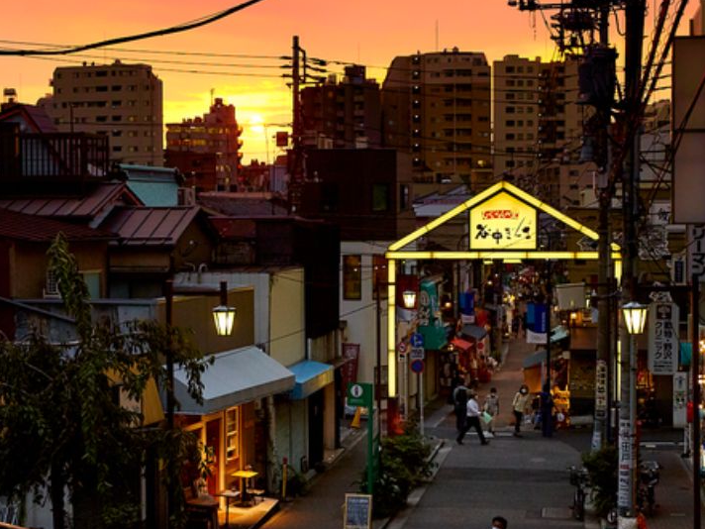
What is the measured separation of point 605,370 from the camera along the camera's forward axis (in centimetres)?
3388

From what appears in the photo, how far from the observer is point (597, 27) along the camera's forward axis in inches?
1485

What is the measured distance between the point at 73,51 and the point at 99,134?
26.8 meters

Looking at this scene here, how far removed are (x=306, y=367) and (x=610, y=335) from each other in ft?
30.9

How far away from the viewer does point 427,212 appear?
76383 millimetres

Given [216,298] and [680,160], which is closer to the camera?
[680,160]

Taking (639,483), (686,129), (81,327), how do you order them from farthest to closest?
1. (639,483)
2. (686,129)
3. (81,327)

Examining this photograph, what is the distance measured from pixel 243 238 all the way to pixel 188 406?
1085cm

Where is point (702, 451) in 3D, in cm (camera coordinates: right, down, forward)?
(870, 464, 2987)

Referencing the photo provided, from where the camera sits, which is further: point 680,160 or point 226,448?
point 226,448

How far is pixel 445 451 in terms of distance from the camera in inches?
1517

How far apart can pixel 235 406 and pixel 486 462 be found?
1130cm

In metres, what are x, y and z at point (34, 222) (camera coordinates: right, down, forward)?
(-7.44, -0.98, 27.71)

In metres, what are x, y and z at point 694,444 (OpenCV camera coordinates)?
(5.48, 2.88, 19.24)

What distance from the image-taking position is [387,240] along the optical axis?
56.3 metres

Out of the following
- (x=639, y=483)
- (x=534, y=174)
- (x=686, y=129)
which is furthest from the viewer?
(x=534, y=174)

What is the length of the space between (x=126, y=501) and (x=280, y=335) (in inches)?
411

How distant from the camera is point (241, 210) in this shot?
55.4m

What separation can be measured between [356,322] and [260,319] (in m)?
14.5

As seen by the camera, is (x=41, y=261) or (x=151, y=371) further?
(x=41, y=261)

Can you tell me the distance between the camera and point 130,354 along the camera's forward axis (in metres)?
17.3

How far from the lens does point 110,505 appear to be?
57.9 feet

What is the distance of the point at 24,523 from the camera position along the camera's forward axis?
19601mm
